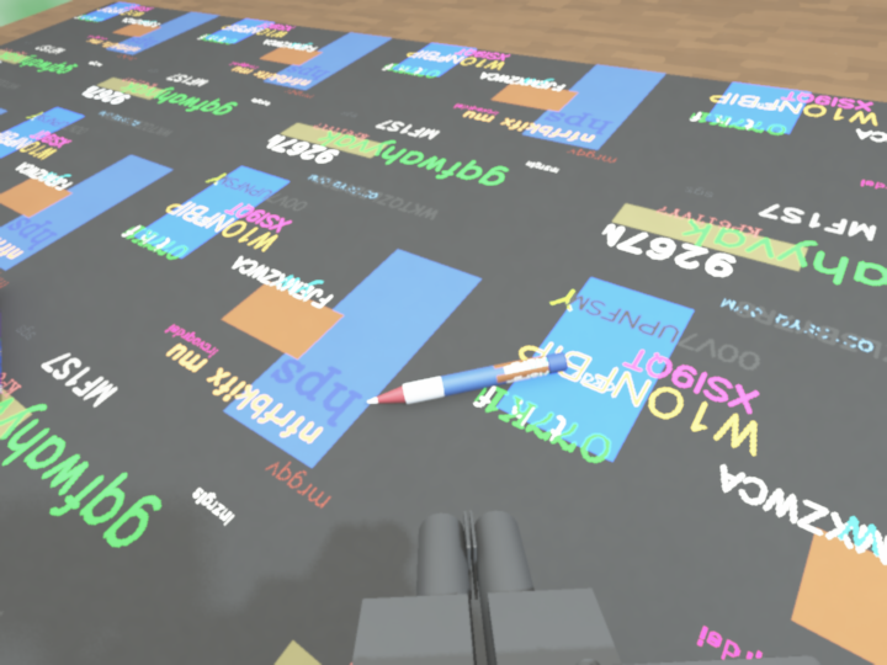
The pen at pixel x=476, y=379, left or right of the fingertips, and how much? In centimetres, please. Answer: Something like 1.1 cm to the right.
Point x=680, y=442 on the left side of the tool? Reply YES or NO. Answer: NO
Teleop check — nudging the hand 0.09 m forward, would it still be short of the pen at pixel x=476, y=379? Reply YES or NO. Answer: YES
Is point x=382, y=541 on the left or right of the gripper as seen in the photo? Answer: left
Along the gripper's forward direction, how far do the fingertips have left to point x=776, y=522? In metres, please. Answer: About 0.053 m, forward only.
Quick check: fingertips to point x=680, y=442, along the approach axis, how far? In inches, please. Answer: About 3.5 in along the axis.
